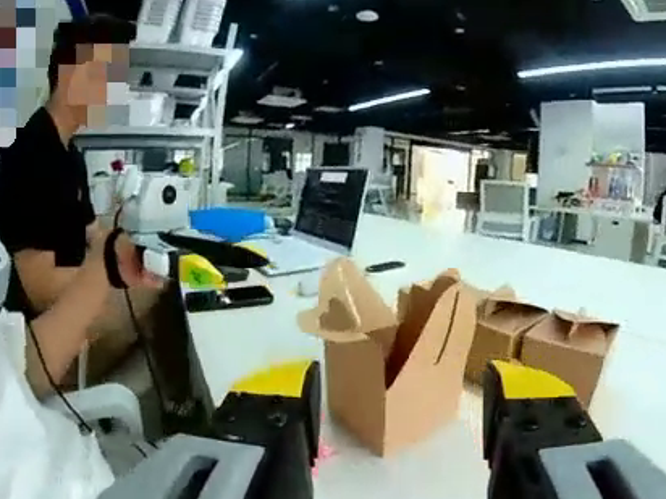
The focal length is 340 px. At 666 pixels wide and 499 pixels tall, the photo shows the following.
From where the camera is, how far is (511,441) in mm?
64

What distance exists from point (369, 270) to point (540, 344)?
0.54m

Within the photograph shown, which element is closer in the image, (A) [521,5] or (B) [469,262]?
(B) [469,262]

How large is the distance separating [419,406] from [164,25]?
102.11 inches

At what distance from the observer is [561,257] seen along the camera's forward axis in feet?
3.03

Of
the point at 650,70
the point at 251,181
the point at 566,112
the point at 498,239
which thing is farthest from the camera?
the point at 251,181

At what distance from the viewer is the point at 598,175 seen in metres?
2.96

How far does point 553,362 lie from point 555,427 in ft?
0.95

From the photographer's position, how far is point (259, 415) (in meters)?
0.08

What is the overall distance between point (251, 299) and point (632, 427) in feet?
2.02

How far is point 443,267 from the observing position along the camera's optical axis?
876 mm

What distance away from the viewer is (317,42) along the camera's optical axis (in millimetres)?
3678

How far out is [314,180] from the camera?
1.11 m

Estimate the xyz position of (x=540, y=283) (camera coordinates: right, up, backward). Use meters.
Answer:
(0.493, -0.096, -0.712)

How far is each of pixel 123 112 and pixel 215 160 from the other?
783mm

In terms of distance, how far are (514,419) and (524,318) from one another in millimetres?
330

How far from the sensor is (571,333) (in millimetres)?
282

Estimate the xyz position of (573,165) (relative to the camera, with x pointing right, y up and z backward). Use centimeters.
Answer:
(338.3, 113.9, -386.1)

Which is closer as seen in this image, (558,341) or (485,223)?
(558,341)

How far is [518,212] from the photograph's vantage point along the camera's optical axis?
8.594ft

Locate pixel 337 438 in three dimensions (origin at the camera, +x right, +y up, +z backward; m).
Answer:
(-0.005, -0.184, -0.295)

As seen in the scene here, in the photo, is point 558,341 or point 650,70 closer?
point 558,341

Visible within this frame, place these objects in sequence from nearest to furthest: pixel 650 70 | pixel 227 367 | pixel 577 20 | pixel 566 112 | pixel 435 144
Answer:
1. pixel 227 367
2. pixel 577 20
3. pixel 650 70
4. pixel 566 112
5. pixel 435 144
